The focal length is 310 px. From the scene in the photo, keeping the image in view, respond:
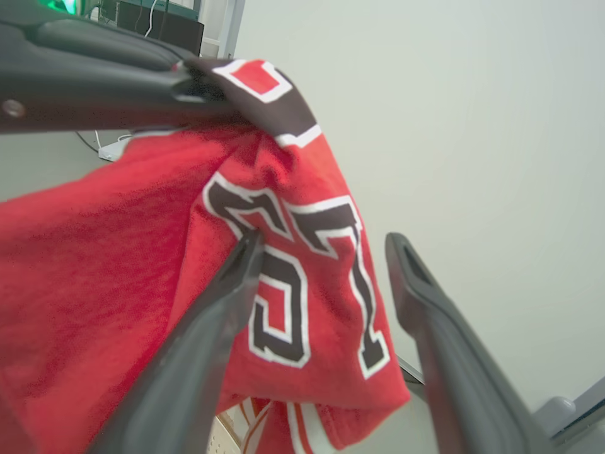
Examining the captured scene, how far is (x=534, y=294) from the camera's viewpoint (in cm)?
49.4

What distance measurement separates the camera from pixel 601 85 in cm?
37.8

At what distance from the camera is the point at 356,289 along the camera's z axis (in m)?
0.094

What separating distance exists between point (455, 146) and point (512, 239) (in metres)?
0.186

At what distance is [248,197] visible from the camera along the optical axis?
9.2cm

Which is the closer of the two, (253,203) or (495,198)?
(253,203)

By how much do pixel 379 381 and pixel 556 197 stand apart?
20.21 inches

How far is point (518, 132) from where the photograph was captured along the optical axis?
45.1 cm

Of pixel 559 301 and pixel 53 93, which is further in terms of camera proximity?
pixel 559 301

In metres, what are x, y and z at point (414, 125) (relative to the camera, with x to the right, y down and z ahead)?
(0.201, -0.184, 0.540)

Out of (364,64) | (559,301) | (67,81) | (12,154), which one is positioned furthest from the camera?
(12,154)

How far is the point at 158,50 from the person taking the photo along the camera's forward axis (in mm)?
89

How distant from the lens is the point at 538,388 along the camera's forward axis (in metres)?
0.527

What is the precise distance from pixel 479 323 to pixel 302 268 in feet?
1.953

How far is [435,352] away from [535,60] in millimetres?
545

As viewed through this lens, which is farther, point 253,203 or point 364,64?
point 364,64

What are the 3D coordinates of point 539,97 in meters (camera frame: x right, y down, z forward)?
(0.355, -0.195, 0.424)

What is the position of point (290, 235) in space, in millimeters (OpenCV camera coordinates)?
(-4, 3, 96)

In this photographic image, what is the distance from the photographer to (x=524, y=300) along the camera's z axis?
0.506 meters

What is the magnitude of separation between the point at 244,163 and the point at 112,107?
3.6cm

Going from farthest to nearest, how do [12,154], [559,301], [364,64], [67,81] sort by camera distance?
[12,154], [364,64], [559,301], [67,81]

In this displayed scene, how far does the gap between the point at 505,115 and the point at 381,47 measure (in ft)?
0.803

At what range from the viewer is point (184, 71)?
87mm
